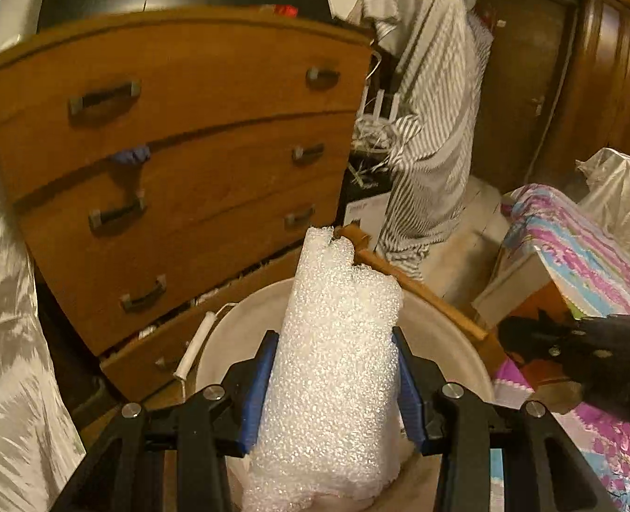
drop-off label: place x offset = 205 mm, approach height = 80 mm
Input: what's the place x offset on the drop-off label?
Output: The place x offset is 205 mm.
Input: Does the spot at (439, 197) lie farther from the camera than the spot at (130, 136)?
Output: Yes
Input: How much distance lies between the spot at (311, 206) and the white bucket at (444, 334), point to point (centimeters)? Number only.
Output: 57
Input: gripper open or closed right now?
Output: It's closed around the white bubbly-textured roll.
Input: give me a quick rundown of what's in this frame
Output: A gripper with dark arms and blue pads holds a white, bubbly-textured roll over a round pale container. Behind it is a wooden chest of drawers with dark handles, with striped fabric hanging next to it. On the right there's a colourful patterned cloth, a boxy object and another dark gripper-like part.
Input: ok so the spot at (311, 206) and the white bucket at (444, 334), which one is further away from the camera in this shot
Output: spot at (311, 206)
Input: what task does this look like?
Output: Putting a wrapped roll into, or taking it out of, a round container
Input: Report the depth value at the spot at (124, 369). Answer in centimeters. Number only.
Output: 48
